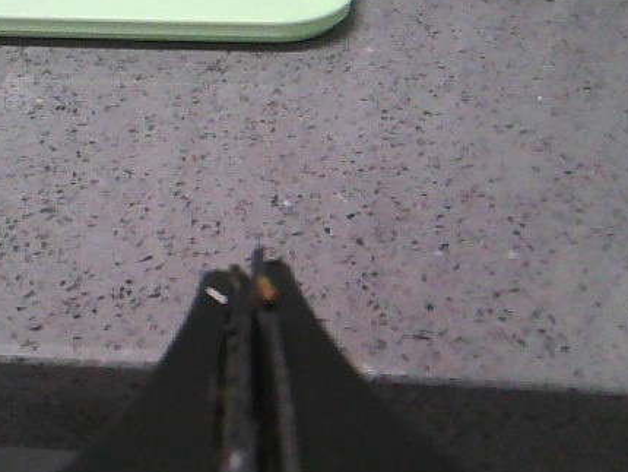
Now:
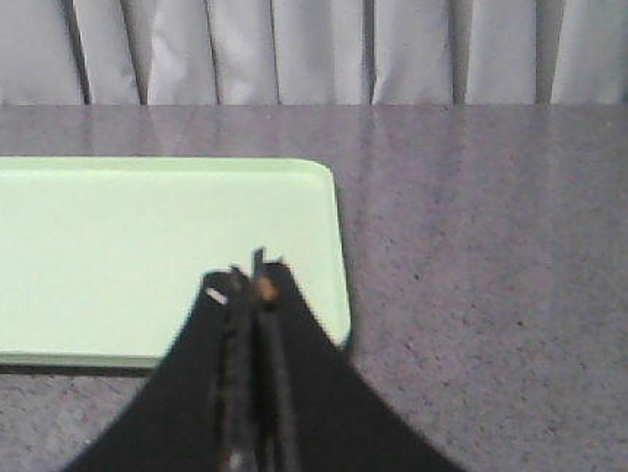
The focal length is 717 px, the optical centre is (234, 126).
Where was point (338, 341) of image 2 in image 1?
[337, 9]
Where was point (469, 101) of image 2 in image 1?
out of view
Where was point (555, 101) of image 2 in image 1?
out of view
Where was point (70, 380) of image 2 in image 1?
[21, 50]
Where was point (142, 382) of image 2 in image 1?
[106, 52]
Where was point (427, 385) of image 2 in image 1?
[439, 53]
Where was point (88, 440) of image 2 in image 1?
[41, 100]
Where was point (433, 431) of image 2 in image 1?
[445, 91]
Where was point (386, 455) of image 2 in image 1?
on the gripper
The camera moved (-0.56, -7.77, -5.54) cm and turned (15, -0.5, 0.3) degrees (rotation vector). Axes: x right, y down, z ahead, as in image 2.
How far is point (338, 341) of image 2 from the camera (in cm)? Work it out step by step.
Same point in image 1: (337, 9)
Lens distortion: small
Without the rotation = (337, 9) rotated by (-15, 0.5, -0.3) degrees = (342, 197)
Shift in y = 197 - 341 = -144 px
Pixels from centre = 197 - 126 = 71 px
Depth = (focal length × move down - pixels from centre × move ahead) / shift = (717 × (-7.77) - 71 × (-5.54)) / (-144) = (-5571.09 - (-393.34)) / (-144) = -5177.75 / (-144) = 36.0 cm
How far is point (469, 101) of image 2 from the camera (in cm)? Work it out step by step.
Same point in image 1: out of view, so can't triangulate
Estimated depth ≈ 79.1 cm
